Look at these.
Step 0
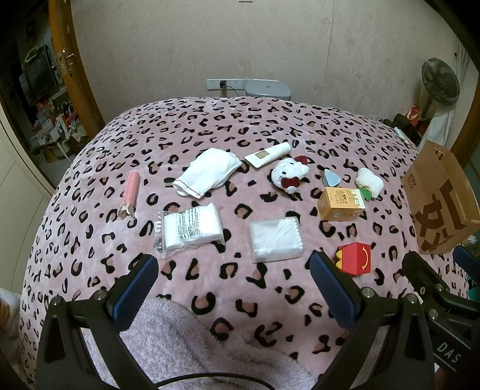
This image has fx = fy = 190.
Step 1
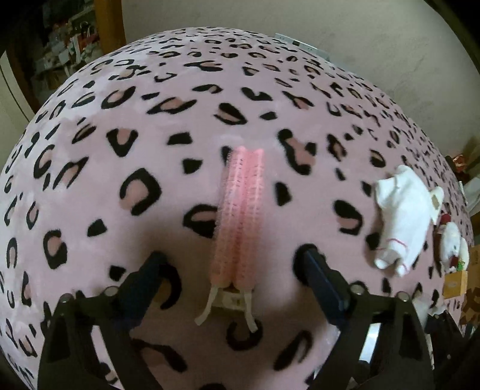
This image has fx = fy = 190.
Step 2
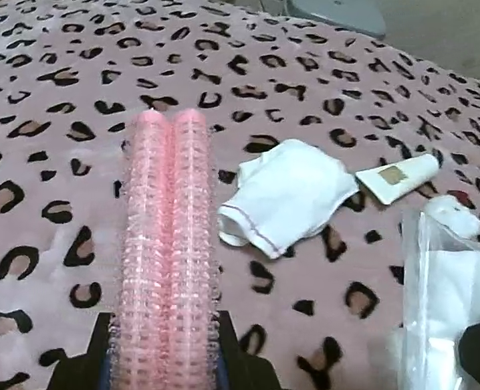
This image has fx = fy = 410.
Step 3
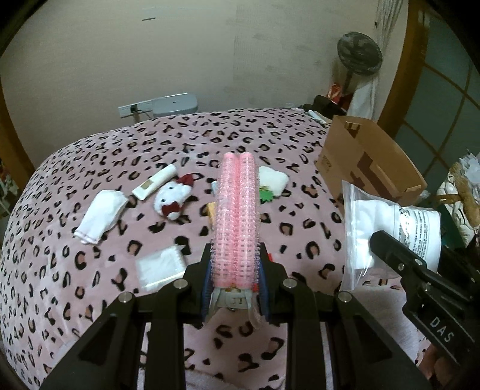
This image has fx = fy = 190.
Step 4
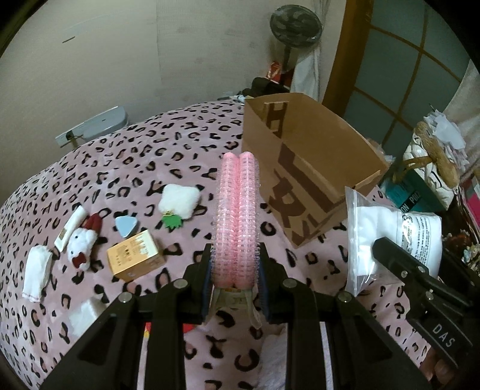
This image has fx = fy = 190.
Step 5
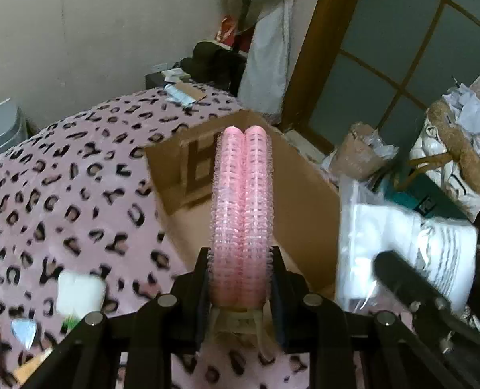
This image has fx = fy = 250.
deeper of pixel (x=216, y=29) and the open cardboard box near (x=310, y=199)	Pixel (x=216, y=29)
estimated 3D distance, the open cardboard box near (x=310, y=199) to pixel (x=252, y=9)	47 inches
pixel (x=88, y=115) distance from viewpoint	19 inches
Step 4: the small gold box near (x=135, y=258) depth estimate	9 inches
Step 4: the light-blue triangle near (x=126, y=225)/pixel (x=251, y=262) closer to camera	Pixel (x=251, y=262)
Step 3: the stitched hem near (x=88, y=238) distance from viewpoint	10 inches
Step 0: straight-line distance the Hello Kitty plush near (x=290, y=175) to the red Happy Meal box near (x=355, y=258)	7 inches
